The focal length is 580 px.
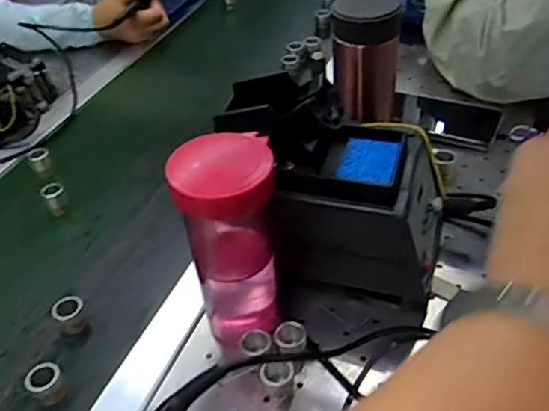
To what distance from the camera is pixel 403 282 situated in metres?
0.491

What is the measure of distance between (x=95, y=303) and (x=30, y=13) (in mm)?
704

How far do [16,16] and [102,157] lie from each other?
1.618 feet

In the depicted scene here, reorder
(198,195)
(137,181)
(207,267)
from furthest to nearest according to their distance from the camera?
1. (137,181)
2. (207,267)
3. (198,195)

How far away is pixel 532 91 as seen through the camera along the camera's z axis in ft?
2.318

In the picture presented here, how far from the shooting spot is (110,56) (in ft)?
3.315

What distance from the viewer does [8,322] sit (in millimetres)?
526

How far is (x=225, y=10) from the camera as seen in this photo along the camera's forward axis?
3.959ft

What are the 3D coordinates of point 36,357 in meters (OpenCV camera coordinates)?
(-0.203, 0.129, 0.491)

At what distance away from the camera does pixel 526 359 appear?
0.509 ft

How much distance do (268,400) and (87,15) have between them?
0.825 metres

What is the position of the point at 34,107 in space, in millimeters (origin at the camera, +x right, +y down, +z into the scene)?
(-336, -138, 809)

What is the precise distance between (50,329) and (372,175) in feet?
1.014

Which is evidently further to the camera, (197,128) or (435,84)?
(435,84)

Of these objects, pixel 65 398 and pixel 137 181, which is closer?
pixel 65 398

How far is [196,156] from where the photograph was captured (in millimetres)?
382

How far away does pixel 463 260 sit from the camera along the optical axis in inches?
21.91

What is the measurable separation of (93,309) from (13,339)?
0.238 ft

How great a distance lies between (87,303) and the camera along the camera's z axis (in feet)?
1.708

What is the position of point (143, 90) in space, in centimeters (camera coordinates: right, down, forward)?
(-19.7, -17.4, 86.7)

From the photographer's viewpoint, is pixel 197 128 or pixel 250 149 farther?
pixel 197 128

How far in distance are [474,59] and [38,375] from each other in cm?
59.7

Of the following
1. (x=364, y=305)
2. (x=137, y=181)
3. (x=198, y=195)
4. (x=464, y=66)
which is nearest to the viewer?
(x=198, y=195)
